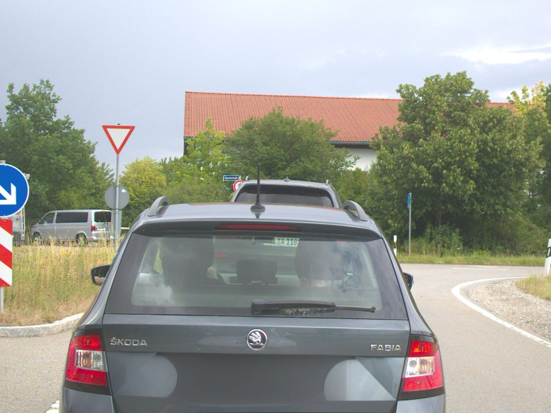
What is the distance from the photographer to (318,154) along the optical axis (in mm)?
58788

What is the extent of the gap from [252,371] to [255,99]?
74.5 meters

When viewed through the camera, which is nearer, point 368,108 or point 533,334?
point 533,334

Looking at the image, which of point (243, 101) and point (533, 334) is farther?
point (243, 101)

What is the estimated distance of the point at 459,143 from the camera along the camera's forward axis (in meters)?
50.6

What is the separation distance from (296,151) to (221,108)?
57.2ft

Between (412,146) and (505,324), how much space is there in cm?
3505

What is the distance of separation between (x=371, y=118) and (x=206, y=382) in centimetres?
7053

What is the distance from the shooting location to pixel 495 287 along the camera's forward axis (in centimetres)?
2424

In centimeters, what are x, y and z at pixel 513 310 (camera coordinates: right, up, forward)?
(387, -169, 1919)

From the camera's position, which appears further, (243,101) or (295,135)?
(243,101)

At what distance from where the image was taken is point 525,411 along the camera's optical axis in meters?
8.90

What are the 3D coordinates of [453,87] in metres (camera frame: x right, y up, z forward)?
(7.94, 5.27, 52.54)

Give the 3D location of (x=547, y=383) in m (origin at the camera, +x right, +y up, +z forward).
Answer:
(2.37, -1.54, 10.31)

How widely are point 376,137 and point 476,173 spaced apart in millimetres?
16868

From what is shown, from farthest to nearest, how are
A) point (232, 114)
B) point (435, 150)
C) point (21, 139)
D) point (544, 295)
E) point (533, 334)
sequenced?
point (232, 114) > point (21, 139) > point (435, 150) > point (544, 295) > point (533, 334)

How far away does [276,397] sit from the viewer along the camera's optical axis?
4.49 meters

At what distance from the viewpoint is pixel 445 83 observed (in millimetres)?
52764

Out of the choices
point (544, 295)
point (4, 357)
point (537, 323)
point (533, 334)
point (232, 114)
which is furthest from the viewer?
point (232, 114)

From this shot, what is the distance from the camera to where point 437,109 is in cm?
5263

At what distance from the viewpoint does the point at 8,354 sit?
36.1 ft

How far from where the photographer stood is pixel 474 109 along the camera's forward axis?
53.2 meters

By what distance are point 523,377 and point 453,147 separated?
40.3 m
